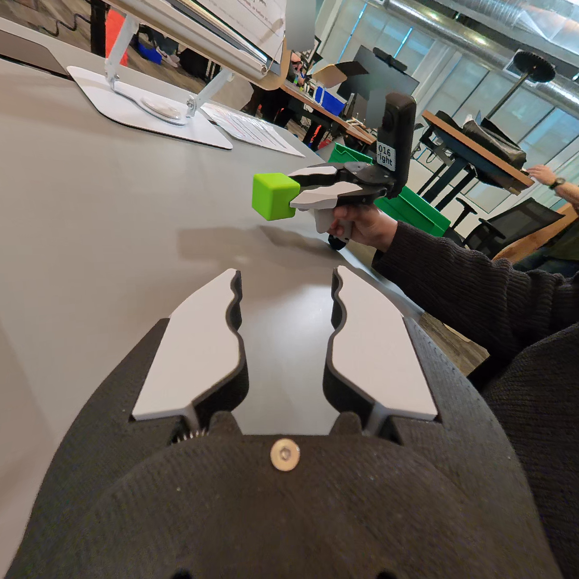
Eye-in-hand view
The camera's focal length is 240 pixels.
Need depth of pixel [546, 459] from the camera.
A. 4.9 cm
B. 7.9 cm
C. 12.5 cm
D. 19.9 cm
D.
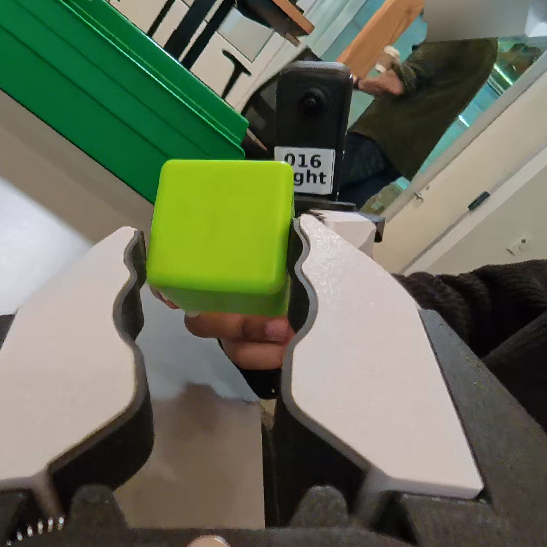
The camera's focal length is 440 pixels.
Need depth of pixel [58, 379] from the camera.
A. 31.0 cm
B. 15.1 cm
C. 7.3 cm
C.
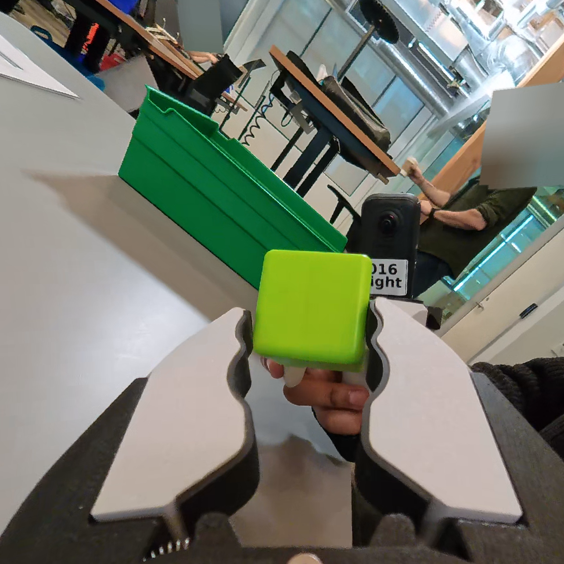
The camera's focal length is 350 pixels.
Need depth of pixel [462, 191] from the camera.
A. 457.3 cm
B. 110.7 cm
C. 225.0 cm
C.
